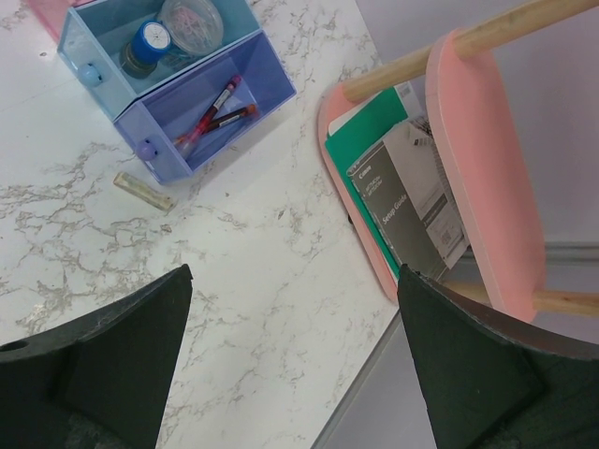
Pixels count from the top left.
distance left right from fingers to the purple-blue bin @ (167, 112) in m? 0.134 meters left.
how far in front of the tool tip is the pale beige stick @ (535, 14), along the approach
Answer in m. About 0.278 meters.
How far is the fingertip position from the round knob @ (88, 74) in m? About 0.275 meters.
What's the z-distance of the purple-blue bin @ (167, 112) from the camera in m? About 0.382 meters.
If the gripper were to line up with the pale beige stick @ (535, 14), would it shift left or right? Right.
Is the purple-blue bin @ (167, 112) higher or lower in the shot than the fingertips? Higher.
